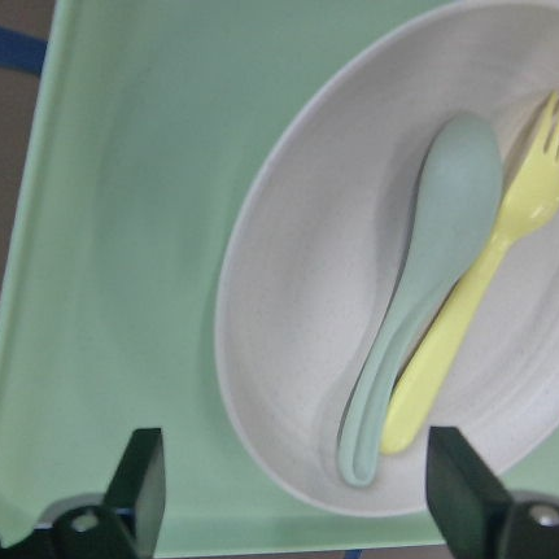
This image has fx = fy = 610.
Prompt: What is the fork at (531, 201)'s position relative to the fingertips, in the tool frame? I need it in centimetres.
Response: Right by 9.4 cm, up by 6.3 cm, forward by 9.1 cm.

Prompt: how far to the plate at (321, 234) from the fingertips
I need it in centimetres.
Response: 9.0 cm.

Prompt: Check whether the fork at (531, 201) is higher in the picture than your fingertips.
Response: Yes.

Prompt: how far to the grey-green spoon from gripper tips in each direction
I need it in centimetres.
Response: Right by 6.3 cm, up by 7.2 cm, forward by 7.9 cm.

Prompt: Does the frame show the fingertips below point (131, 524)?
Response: No.

